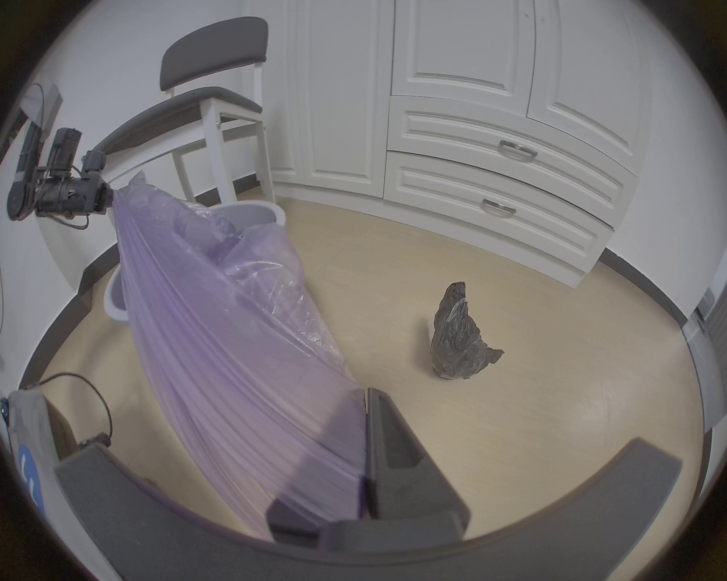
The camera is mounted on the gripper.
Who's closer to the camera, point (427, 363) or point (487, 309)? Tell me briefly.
Point (427, 363) is closest.

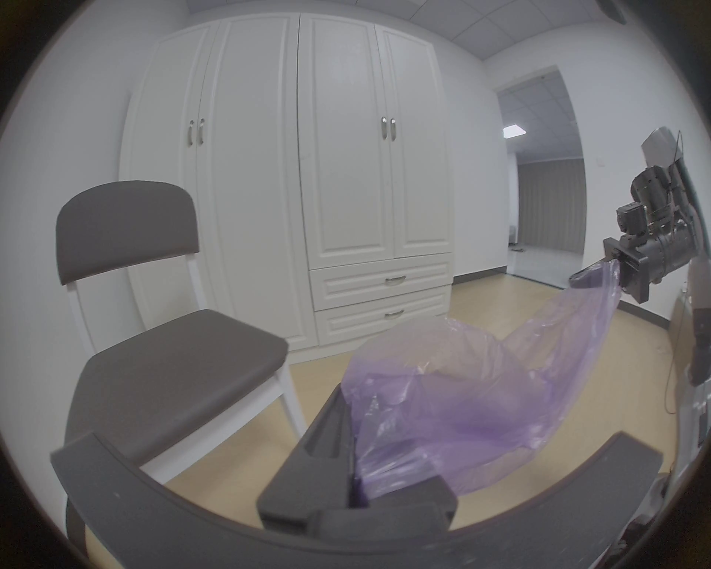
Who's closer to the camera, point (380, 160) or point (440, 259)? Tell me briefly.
Point (380, 160) is closest.

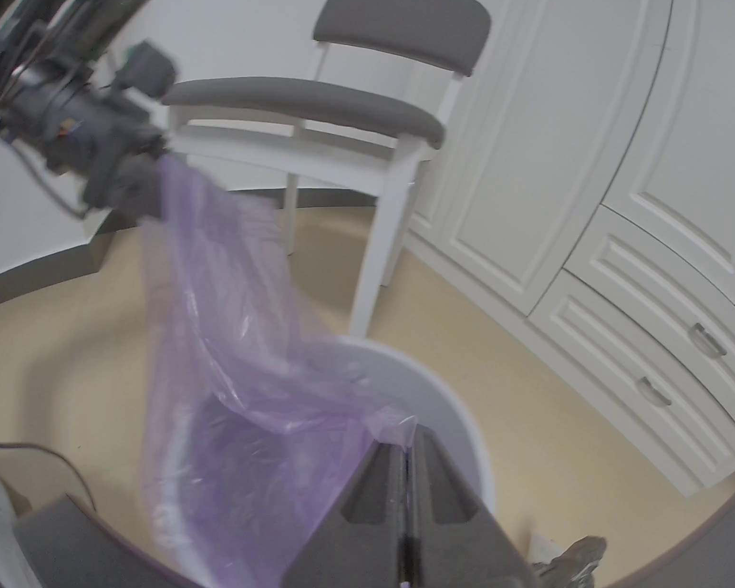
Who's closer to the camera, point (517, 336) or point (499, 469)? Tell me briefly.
Point (499, 469) is closest.

